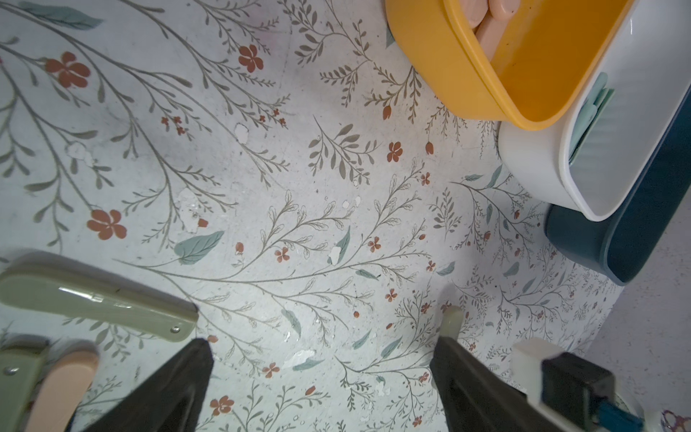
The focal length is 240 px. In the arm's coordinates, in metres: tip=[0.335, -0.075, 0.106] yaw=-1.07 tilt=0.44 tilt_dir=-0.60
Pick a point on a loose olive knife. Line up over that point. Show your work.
Loose olive knife: pixel (93, 296)
Spot straight below the gripper: (277, 248)
Gap right in the picture ≈ -0.109 m
Gap up in the picture ≈ -0.005 m
Picture right, in the arm's axes = (cos(yaw), sin(yaw)) = (cos(-1.07), sin(-1.07)) = (0.480, -0.877)
Picture up, in the arm's axes = (-sin(yaw), cos(yaw)) = (0.877, 0.480)
Move = gap right * picture right + gap up * picture up = -0.109 * (0.480, -0.877) + (-0.005) * (0.877, 0.480) = (-0.057, 0.093) m
Target = tip + move = (0.335, -0.075) + (-0.057, 0.093) = (0.278, 0.018) m
Length of the move = sqrt((-0.057)^2 + 0.093^2) = 0.109 m
Lined up before moving (within 0.02 m)? 0.109 >= 0.02, so no
